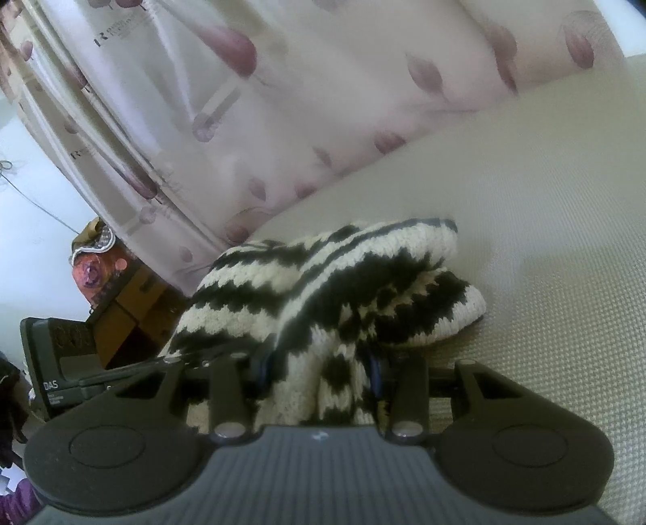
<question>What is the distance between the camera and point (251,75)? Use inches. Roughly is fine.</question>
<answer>18 inches</answer>
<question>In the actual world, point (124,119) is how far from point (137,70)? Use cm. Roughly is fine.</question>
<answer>14 centimeters</answer>
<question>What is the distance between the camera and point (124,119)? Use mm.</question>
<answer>623 millimeters</answer>
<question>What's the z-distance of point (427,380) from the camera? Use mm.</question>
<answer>77 millimeters</answer>
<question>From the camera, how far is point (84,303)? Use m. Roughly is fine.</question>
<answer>1.16 meters</answer>
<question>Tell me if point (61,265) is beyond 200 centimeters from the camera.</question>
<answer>nope</answer>
